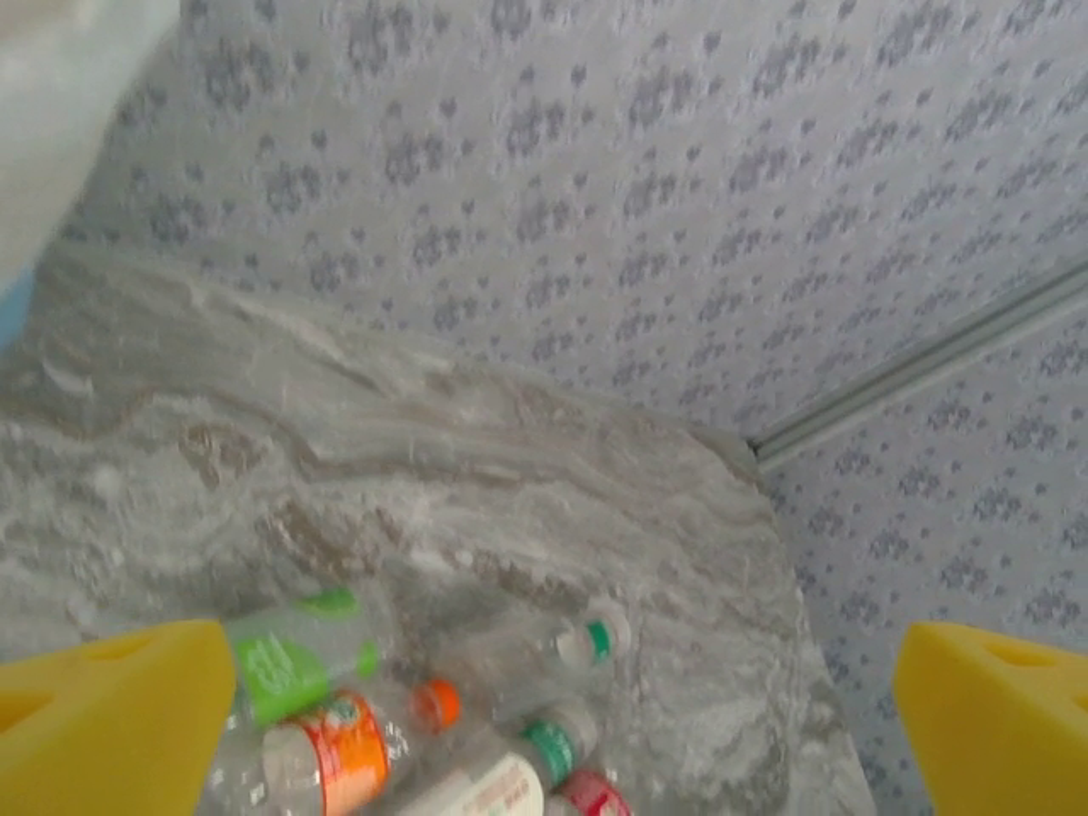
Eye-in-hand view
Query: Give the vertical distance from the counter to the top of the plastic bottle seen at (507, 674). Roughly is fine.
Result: 0.05 m
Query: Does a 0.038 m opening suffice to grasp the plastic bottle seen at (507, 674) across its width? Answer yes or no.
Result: no
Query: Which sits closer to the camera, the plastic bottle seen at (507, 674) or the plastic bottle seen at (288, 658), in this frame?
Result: the plastic bottle seen at (288, 658)
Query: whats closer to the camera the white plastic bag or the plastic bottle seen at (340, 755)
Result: the white plastic bag
